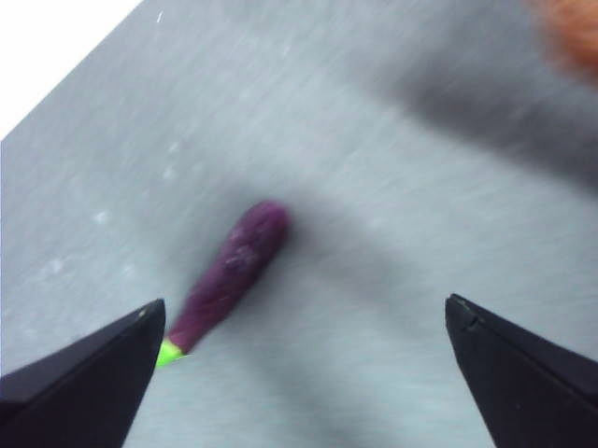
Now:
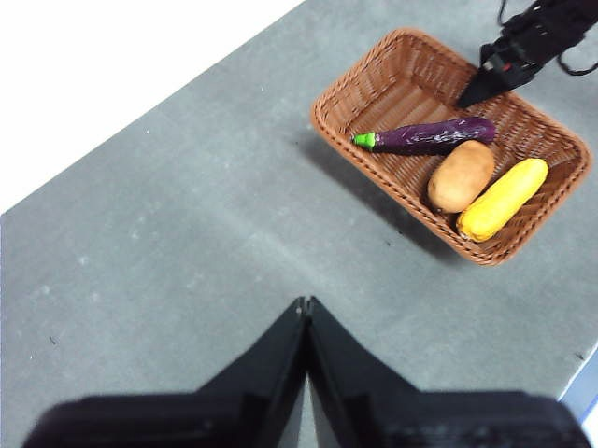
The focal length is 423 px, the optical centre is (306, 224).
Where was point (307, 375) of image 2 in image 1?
on the gripper
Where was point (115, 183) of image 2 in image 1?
[126, 99]
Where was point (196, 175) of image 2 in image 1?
[242, 72]
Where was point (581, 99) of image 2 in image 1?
out of view
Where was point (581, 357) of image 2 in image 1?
out of view
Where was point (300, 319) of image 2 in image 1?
on the gripper
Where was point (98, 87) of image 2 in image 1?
out of view
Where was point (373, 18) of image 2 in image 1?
out of view
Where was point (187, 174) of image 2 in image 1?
[227, 71]
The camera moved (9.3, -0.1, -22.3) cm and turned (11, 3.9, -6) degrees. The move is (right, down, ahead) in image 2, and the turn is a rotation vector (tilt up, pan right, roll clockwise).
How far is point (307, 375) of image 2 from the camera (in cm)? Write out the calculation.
Same point in image 1: it moves with the camera, so can't triangulate
Estimated depth ≈ 11.9 cm
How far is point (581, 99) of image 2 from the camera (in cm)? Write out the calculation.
Same point in image 1: out of view, so can't triangulate
Estimated depth ≈ 66.6 cm
